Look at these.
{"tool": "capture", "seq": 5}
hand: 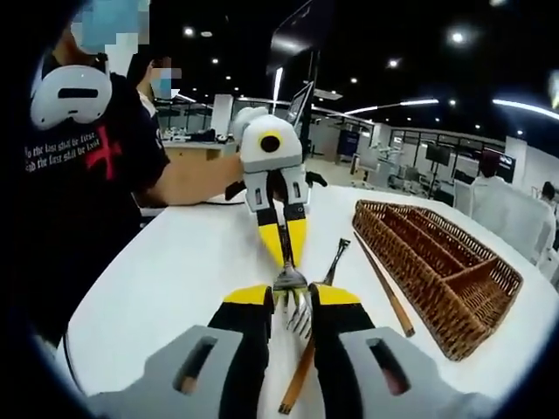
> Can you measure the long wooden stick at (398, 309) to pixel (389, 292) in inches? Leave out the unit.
1.2
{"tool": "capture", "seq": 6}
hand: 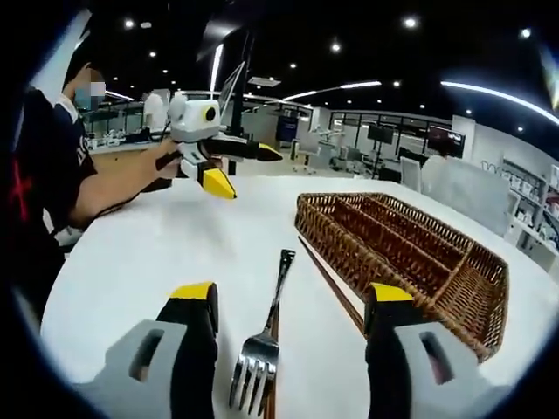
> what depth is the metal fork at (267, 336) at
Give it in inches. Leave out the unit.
4.6
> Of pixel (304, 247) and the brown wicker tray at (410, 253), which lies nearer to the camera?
brown wicker tray at (410, 253)
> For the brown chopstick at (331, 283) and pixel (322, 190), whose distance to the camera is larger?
pixel (322, 190)
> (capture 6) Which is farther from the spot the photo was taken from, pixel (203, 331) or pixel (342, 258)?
pixel (342, 258)
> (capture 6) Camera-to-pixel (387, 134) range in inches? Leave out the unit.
137.2
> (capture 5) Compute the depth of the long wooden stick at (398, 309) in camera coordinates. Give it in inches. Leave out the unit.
6.2
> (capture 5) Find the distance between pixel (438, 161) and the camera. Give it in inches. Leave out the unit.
115.1
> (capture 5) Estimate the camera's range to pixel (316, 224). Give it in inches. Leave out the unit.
14.1
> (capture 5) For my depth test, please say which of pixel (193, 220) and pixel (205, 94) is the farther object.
pixel (205, 94)
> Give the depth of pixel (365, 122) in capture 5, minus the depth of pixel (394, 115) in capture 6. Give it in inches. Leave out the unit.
27.3
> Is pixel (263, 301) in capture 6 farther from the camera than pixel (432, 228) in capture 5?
nope
